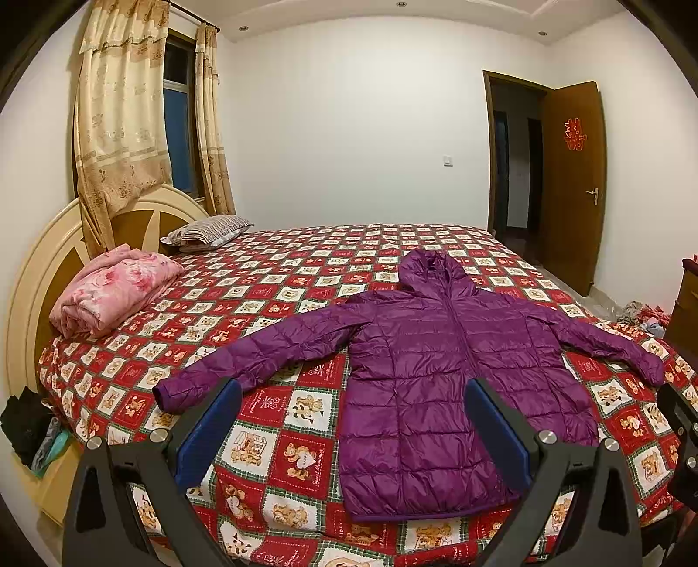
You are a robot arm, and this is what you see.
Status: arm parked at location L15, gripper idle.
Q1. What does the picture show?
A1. A purple puffer jacket is spread out on a bed with a red and white patterned cover, with dark gripper parts in the foreground.

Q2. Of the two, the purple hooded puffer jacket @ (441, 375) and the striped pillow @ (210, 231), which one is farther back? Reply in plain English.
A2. The striped pillow is the more distant one.

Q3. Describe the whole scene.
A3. This is a bedroom with white walls, a curtained window on the left and an open brown door on the right. A large bed with a checked red and white cover fills the middle, holding a purple jacket, a striped pillow and a pink floral bundle. Dark robot gripper parts with blue pads reach in from the bottom.

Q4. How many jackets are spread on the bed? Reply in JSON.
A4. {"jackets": 1}

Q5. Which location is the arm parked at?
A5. The arm is parked at location L15.

